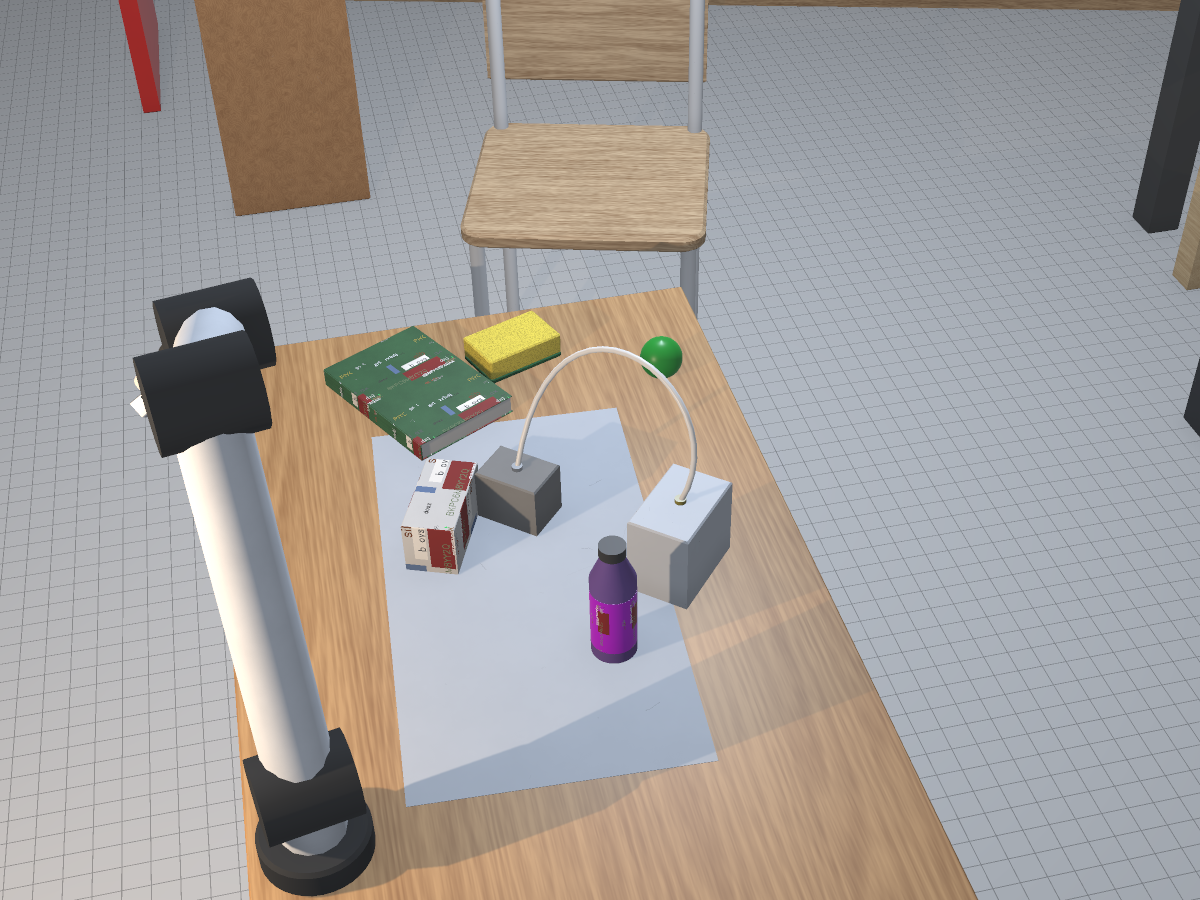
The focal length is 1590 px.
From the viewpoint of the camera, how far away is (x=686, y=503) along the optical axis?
176.9 centimetres

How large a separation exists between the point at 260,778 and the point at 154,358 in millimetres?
405

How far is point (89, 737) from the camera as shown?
253.8cm

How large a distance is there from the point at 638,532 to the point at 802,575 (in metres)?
0.213

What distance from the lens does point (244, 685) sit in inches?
55.58

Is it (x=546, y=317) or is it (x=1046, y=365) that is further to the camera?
(x=1046, y=365)

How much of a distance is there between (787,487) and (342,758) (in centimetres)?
163.5

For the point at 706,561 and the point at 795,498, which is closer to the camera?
the point at 706,561

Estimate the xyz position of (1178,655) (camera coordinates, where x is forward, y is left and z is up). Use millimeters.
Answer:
(2626, -958, -340)

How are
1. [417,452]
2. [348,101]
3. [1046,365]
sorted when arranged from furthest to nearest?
[348,101], [1046,365], [417,452]

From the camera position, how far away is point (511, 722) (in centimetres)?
166.4

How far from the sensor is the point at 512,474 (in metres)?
1.867

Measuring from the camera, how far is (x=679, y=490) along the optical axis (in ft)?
5.859

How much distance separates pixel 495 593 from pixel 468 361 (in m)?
0.448

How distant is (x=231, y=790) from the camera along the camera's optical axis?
2.451 m

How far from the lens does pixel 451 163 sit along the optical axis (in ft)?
12.911

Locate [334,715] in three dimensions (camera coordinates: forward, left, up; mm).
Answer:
(1677, 281, -281)
